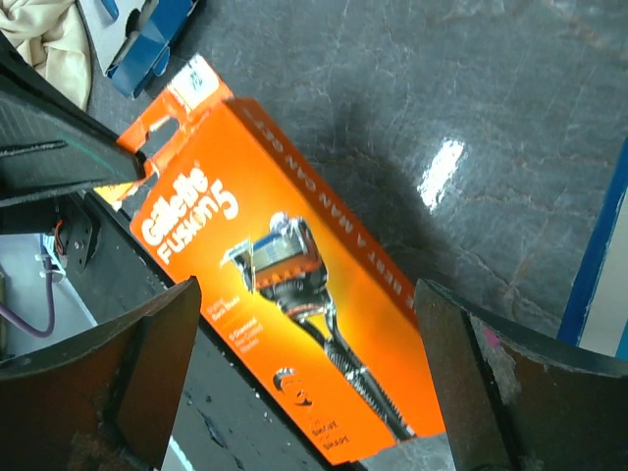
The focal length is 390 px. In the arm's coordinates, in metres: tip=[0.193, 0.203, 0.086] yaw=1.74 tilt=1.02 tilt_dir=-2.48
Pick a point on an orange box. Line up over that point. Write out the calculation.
Orange box: pixel (306, 298)
Spot straight below the gripper: (346, 281)
Offset right in the image ≈ -0.020 m
Offset up in the image ≈ -0.010 m
Image right, in the arm's axes = (cos(yaw), sin(yaw)) = (cos(1.74), sin(1.74)) = (-0.168, 0.986)
Image up, in the arm's axes = (-sin(yaw), cos(yaw)) = (-0.986, -0.168)
Move = offset right × image right + offset up × image up = -0.020 × (-0.168, 0.986) + (-0.010) × (-0.986, -0.168) = (0.013, -0.018) m
Target = tip + move = (0.193, 0.203) + (0.013, -0.018) = (0.206, 0.185) m
Distance to move = √(0.013² + (-0.018)²) = 0.022 m
Lined up before moving (within 0.02 m)? 0.022 ≥ 0.02, so no
